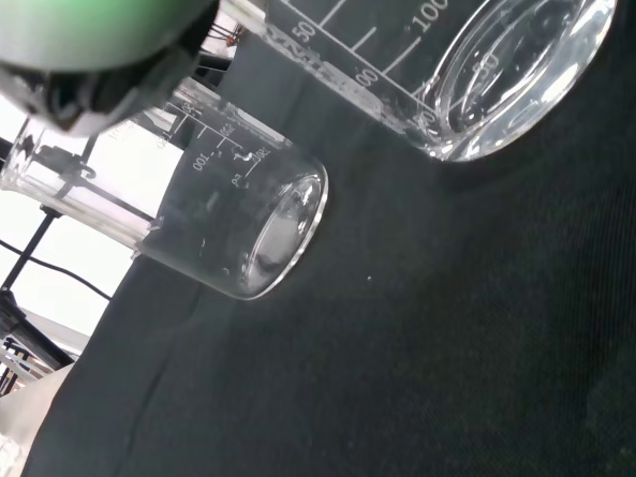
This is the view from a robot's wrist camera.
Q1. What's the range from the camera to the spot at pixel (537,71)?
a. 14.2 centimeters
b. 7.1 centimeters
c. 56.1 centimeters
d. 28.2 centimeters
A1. a

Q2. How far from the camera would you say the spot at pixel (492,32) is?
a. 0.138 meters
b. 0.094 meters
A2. a

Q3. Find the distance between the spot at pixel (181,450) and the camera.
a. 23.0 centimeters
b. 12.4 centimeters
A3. a

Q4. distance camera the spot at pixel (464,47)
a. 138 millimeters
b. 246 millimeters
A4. a

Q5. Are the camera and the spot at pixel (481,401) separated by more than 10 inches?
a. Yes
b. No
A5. b

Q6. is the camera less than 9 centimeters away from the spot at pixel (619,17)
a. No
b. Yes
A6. a

